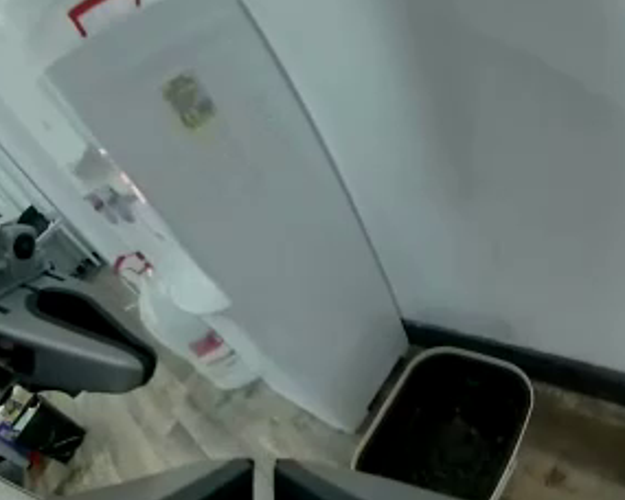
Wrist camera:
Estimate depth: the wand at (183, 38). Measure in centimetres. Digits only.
Not in frame.

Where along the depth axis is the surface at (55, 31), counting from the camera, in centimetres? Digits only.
35.7

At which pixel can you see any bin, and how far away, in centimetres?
(446, 417), 49.3 cm

